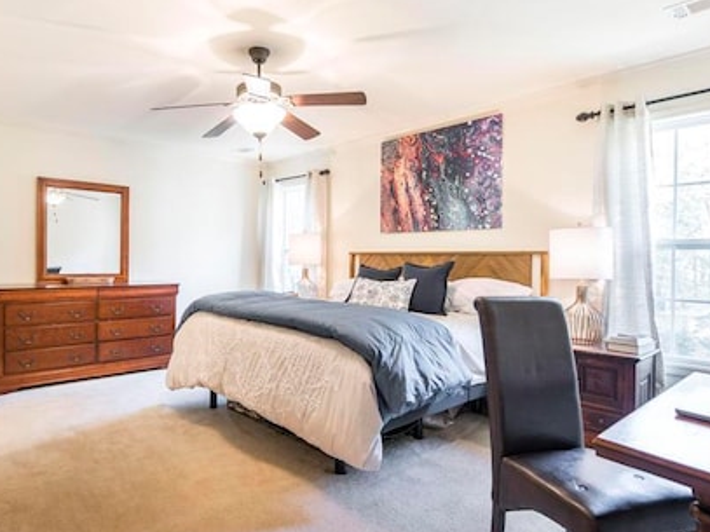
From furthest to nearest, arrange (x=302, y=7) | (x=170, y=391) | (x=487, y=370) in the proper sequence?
(x=170, y=391), (x=302, y=7), (x=487, y=370)

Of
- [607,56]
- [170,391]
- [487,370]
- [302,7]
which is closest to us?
[487,370]

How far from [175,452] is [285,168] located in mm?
4098

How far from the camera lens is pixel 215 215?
576 cm

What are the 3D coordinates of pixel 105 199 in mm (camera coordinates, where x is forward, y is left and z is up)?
(4715, 2739, 727)

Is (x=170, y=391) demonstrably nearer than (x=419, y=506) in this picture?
No

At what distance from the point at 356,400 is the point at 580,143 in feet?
8.60

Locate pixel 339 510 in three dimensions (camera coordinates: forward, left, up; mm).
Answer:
(2285, 95, -1162)

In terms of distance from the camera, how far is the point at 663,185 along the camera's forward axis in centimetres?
348

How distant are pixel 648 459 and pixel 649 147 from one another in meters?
2.69

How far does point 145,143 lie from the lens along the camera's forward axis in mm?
4997

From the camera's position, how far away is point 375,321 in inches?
108

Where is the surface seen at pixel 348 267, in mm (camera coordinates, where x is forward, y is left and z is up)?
(5284, 120, -11)

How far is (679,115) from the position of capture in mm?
3353

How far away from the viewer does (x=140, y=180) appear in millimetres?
5006

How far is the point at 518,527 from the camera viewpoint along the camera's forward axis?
7.46ft

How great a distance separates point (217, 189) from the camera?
5.75 meters

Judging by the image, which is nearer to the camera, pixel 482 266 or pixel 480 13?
pixel 480 13

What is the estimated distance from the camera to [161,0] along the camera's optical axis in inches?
86.1

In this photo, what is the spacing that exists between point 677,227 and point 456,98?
5.88 feet

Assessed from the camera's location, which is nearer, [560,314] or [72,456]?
[560,314]

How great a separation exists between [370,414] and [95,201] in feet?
12.8

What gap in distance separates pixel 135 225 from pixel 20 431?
266 cm
